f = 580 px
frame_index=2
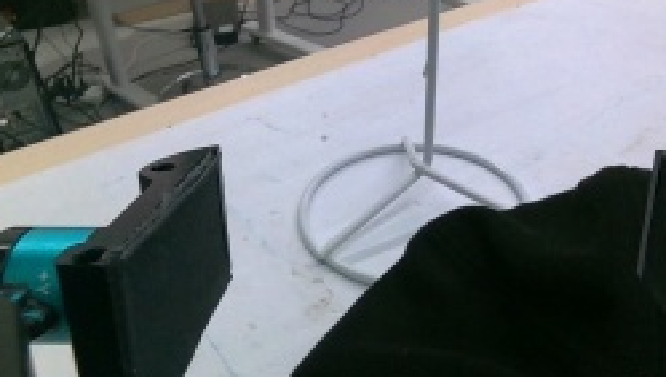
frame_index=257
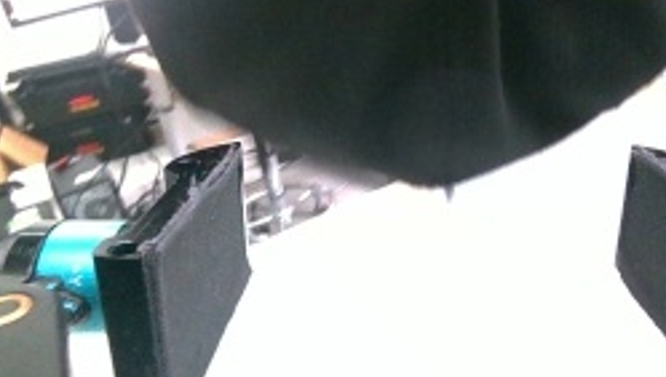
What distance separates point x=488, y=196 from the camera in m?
0.59
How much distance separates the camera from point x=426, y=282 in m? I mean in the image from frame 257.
0.48
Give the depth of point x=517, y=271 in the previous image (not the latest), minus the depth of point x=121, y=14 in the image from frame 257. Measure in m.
-1.57
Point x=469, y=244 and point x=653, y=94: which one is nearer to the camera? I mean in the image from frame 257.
point x=469, y=244
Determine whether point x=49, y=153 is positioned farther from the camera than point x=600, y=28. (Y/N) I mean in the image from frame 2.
N
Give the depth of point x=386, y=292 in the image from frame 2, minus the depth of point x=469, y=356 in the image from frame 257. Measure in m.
-0.16
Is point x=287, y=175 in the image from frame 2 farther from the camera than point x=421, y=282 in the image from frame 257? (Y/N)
N
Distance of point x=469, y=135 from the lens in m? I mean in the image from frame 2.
0.42
